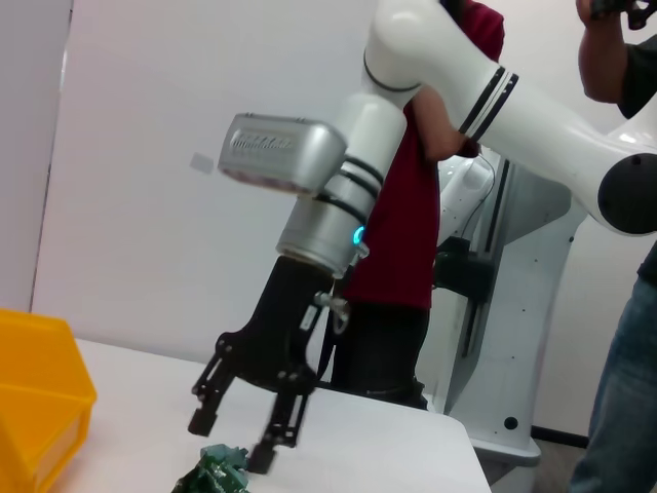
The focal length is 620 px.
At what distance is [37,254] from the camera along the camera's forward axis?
0.846 metres

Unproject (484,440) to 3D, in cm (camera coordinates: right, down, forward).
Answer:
(53.9, 63.5, 209.1)

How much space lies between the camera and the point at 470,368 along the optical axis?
6.772 ft

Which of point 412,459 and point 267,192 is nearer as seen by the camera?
point 412,459

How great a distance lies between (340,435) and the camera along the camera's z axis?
0.694 meters

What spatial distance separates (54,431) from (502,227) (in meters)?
1.729

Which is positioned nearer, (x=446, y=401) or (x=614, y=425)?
(x=614, y=425)

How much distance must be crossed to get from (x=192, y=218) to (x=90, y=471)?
15.18 inches

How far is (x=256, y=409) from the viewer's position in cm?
72.2

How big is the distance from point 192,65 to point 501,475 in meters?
1.762

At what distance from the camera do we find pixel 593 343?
2998 mm

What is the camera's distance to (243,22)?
2.697ft

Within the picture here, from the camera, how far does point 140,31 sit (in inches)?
32.34

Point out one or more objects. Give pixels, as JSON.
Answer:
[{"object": "person", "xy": [431, 205]}]

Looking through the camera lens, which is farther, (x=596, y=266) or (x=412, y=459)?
(x=596, y=266)

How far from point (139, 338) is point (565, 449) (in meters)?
2.694

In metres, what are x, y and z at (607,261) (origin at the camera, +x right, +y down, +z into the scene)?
(1.332, 0.057, 2.943)

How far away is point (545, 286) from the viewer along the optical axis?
2.019m
